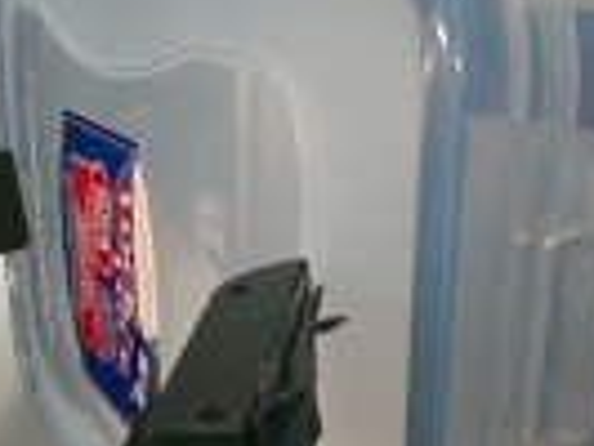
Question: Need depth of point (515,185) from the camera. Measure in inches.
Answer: 3.1in

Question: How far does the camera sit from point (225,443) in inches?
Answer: 2.7in

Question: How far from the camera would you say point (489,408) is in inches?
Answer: 3.2in

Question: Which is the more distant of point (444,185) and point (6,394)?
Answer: Point (6,394)

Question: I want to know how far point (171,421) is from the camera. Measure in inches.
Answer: 2.7in

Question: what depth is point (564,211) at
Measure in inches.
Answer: 3.1in

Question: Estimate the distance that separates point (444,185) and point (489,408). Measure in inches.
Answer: 0.8in

